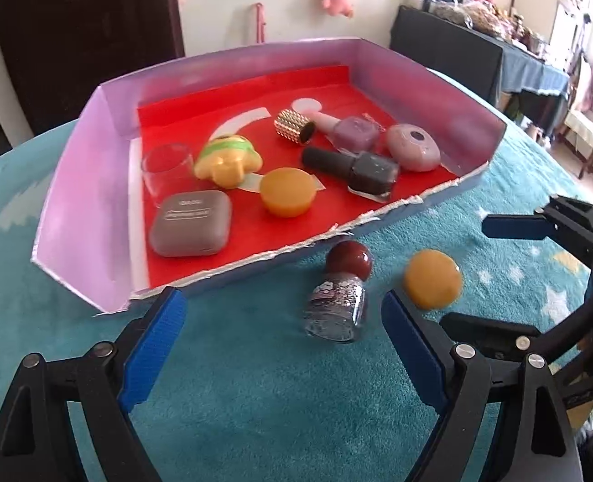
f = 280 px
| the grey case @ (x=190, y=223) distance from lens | 15.2 centimeters. |
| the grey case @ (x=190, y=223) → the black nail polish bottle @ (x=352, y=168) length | 11.5 centimeters. |
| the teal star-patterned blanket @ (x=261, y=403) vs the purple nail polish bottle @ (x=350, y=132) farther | The purple nail polish bottle. |
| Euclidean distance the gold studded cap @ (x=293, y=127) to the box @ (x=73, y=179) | 17.4 centimeters. |
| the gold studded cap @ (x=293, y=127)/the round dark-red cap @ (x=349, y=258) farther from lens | The gold studded cap. |
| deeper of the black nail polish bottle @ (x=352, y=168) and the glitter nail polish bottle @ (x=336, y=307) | The black nail polish bottle. |
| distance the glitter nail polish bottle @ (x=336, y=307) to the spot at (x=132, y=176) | 19.8 centimeters. |
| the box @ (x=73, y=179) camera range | 13.2 centimeters. |
